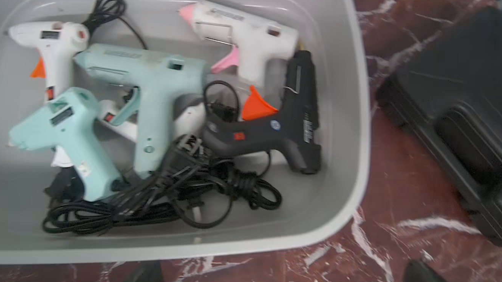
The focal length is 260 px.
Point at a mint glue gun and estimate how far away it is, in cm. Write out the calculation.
Position in the image: (60, 123)
Edge pixels: (38, 109), (115, 166)
Apparent span = √((115 − 38)² + (166 − 109)²) = 96 px
Actual span ≈ 9.7 cm
Distance = focal length × actual span ÷ apparent span = 260 × 9.7 ÷ 96 = 26.3 cm
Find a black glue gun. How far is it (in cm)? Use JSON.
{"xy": [283, 131], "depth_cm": 28.3}
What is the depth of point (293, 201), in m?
0.302
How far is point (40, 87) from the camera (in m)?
0.322
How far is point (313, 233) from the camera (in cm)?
21.9
